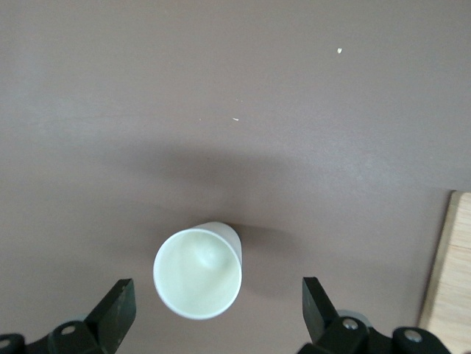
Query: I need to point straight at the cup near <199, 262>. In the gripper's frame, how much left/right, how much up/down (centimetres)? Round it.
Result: Left: 3cm and down: 5cm
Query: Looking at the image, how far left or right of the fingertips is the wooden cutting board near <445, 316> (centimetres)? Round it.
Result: Right: 21cm
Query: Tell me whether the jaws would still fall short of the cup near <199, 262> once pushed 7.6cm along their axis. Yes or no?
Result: Yes
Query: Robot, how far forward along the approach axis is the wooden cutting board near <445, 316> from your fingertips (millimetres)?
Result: ~100mm
